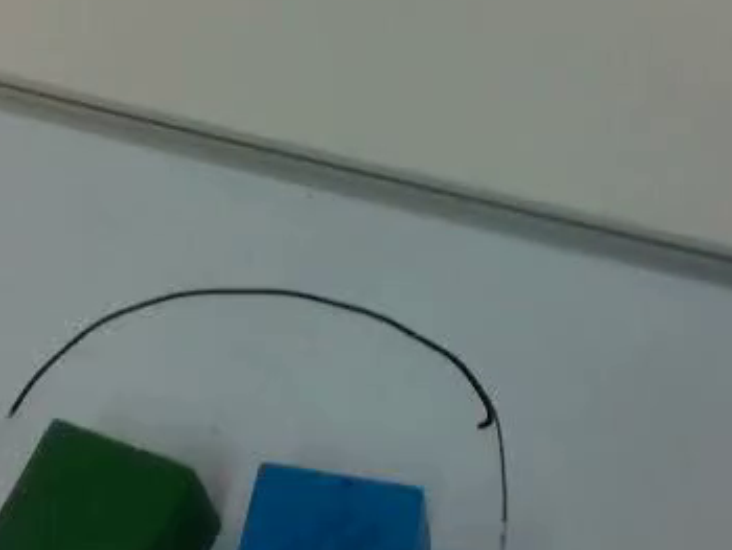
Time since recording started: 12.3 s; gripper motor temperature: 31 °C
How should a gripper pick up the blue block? Close the jaws gently on two opposite flat sides and lift it straight up.
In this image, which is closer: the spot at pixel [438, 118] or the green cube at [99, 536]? The green cube at [99, 536].
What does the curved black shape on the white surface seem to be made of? Ink, like a marker line
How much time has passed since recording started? 12.3 s
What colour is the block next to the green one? Blue
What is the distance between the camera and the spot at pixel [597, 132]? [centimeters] Approx. 49.3 cm.
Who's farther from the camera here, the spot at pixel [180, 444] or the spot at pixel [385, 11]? The spot at pixel [385, 11].
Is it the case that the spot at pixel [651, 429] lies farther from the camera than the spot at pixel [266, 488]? Yes.
